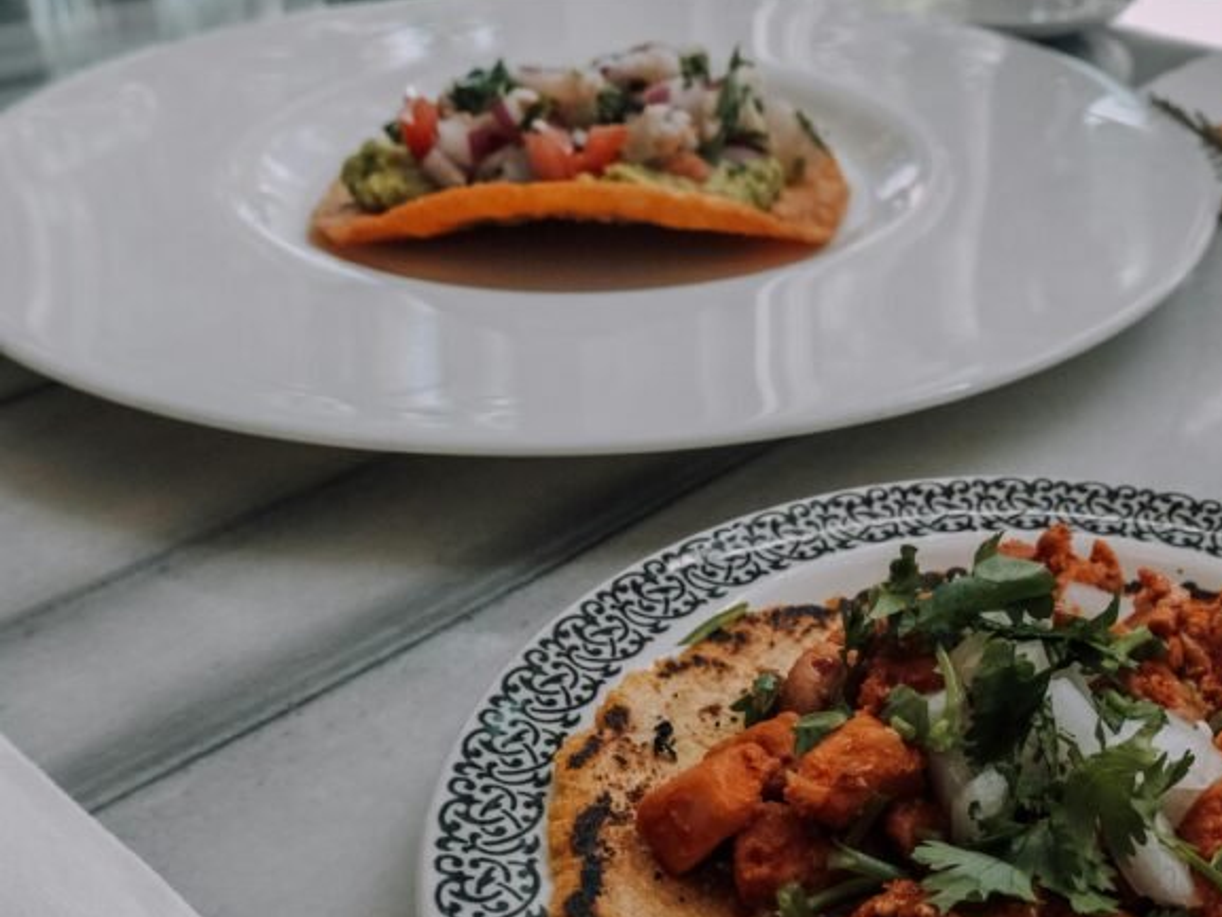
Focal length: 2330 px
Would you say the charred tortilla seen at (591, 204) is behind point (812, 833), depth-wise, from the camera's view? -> yes
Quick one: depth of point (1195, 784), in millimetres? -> 437 millimeters
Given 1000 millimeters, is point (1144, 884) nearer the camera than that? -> yes
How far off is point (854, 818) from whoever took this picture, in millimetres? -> 439 millimeters
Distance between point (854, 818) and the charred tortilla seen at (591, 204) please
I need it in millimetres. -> 283 millimeters
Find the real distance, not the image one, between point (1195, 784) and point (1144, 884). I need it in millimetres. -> 23 millimeters
